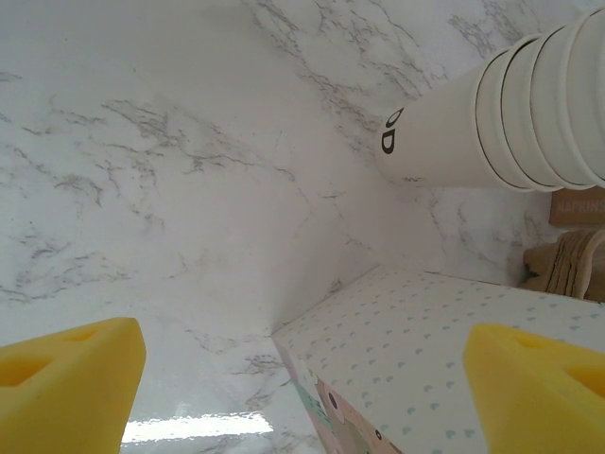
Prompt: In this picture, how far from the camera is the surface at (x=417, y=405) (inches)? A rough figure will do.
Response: 6 in

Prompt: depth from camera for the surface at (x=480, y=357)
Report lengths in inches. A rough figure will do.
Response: 3 in

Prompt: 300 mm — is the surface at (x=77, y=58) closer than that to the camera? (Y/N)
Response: Y

